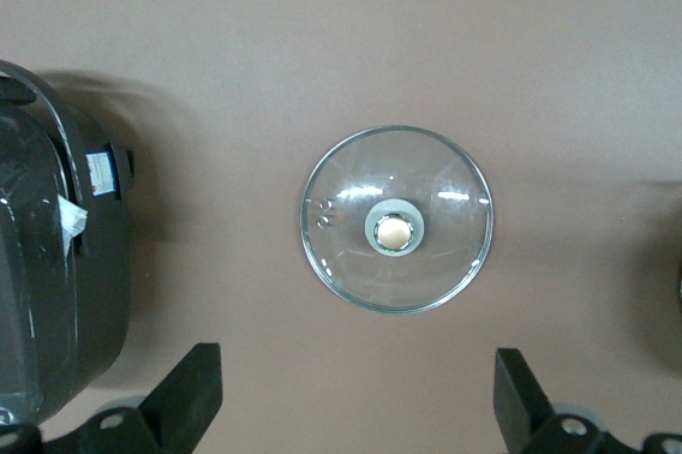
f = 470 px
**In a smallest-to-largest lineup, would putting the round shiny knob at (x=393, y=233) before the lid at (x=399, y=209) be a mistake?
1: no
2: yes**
1

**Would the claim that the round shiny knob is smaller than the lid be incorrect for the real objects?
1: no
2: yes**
1

